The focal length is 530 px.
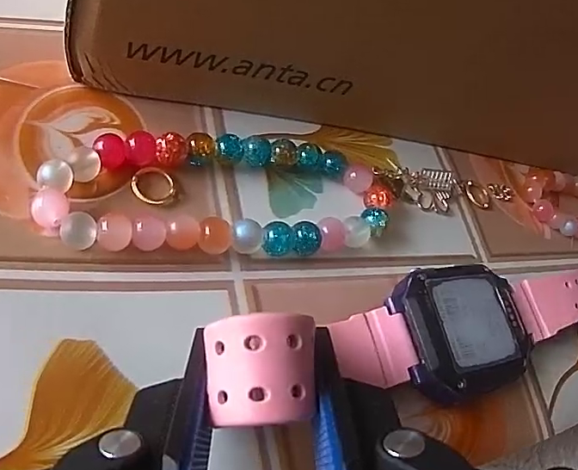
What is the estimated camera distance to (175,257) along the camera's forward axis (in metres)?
0.147

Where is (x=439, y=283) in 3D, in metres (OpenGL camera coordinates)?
(0.047, -0.015, -0.158)

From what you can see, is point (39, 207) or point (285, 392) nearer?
point (285, 392)

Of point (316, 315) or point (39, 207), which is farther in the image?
point (316, 315)

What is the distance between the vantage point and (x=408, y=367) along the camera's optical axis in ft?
0.487

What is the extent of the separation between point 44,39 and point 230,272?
0.110 metres

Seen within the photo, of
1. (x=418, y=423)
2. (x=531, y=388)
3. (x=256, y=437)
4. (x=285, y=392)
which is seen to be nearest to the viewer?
(x=285, y=392)

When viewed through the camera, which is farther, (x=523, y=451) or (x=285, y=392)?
(x=523, y=451)

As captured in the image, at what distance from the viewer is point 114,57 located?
0.153 meters

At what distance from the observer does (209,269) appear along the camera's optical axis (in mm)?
150

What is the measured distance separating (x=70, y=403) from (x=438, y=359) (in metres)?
0.100

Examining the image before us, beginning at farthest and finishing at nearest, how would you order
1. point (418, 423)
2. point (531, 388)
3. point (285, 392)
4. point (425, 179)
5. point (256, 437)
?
point (425, 179) > point (531, 388) > point (418, 423) > point (256, 437) > point (285, 392)

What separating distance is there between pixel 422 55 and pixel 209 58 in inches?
2.86

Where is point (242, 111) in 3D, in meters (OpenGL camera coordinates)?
(-0.017, 0.044, -0.186)

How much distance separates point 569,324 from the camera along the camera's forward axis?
0.176 metres

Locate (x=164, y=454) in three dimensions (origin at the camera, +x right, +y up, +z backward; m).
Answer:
(-0.020, -0.036, -0.078)

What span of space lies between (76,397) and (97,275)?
0.034 m

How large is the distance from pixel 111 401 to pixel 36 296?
0.109 ft

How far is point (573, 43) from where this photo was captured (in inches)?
6.74

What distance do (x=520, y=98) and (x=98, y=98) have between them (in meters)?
0.163

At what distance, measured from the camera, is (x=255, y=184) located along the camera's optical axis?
0.567 ft

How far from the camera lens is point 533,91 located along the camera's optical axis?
19.5 centimetres

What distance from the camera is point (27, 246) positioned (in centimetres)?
12.9
